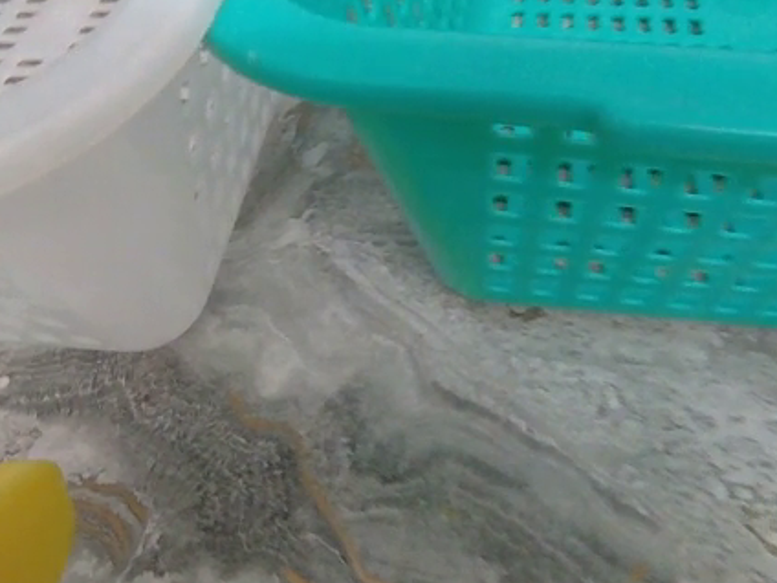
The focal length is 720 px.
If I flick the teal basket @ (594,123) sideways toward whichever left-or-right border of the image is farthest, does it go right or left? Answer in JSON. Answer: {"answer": "left"}
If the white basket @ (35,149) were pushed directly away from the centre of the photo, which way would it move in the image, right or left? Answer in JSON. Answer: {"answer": "left"}
